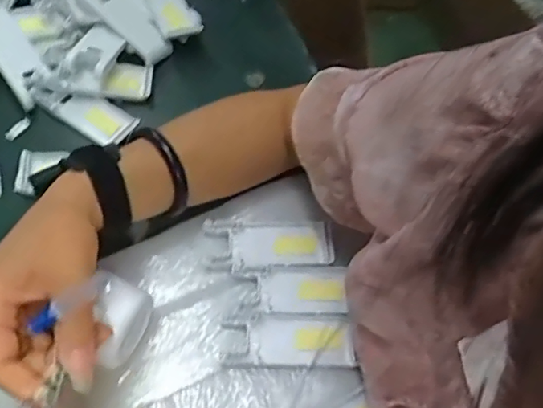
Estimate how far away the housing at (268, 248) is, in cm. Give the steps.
Edges: (204, 233), (330, 233)
Physical size ≈ 10.4 cm
Apparent size = 330 − 204 = 126 px
Focal length ≈ 530 px
Depth = focal length × physical size ÷ apparent size = 530 × 10.4 ÷ 126 = 43.7 cm
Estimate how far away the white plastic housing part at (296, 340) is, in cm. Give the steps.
Edges: (219, 341), (352, 342)
Physical size ≈ 10.1 cm
Apparent size = √((352 − 219)² + (342 − 341)²) = 133 px
Depth = focal length × physical size ÷ apparent size = 530 × 10.1 ÷ 133 = 40.2 cm
